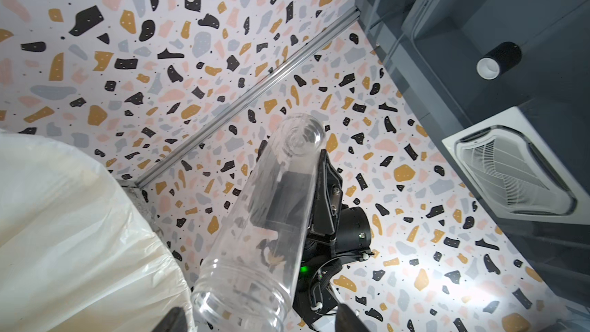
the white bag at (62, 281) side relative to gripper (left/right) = Left
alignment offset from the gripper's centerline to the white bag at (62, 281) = Left: 21.7 cm / down: 11.1 cm
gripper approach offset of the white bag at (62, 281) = 11.7 cm
